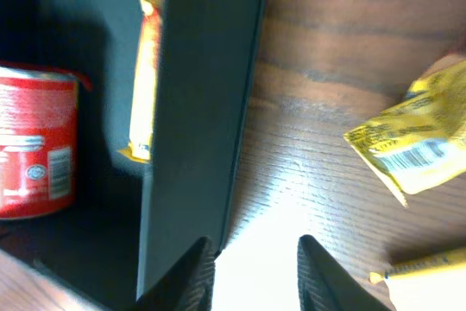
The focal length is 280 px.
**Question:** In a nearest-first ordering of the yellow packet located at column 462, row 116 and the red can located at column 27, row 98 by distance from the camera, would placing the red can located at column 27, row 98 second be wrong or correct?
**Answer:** correct

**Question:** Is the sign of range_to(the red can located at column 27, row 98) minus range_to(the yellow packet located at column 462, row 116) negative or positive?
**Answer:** positive

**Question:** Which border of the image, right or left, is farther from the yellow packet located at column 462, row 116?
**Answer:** left

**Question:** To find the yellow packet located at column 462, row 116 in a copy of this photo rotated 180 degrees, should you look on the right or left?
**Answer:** left

